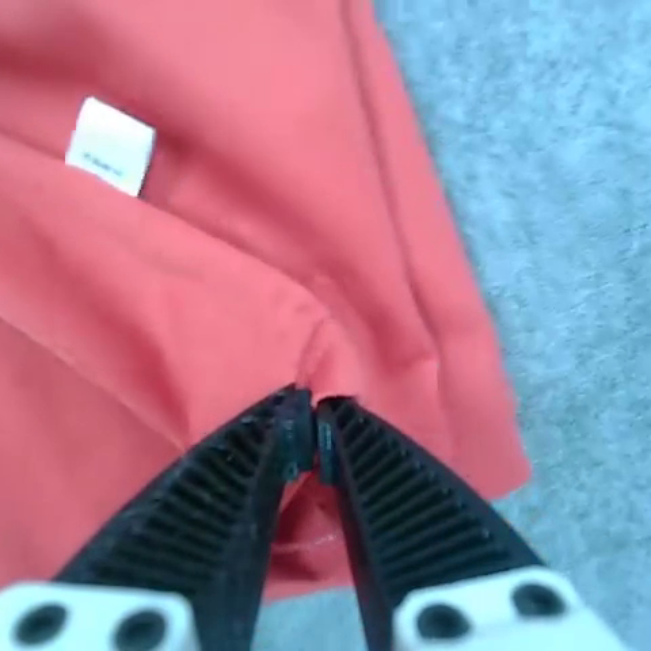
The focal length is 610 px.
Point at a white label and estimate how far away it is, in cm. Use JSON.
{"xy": [109, 144], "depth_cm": 13.6}
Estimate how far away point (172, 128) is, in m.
0.134
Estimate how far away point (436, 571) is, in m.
0.083
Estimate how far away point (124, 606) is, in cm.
7.3
